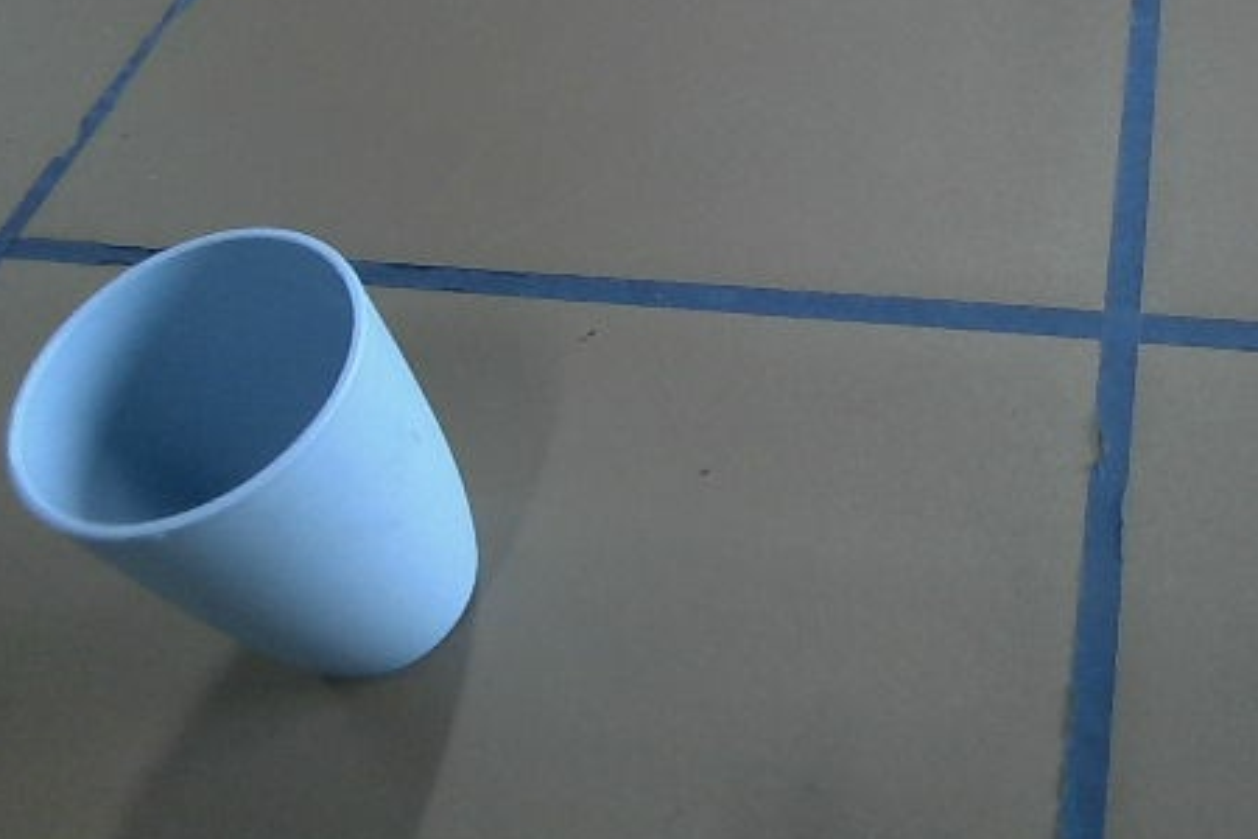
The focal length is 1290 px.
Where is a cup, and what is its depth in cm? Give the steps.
Position in the image: (225, 426)
Opposite edges: (74, 314), (476, 567)
Size in pixels = √((476 − 74)² + (567 − 314)²) = 475 px
Physical size ≈ 11.6 cm
Distance = focal length × physical size / size in pixels = 1290 × 11.6 / 475 = 31.5 cm
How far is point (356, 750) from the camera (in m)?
0.33
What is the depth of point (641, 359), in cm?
39.0
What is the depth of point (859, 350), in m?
0.38
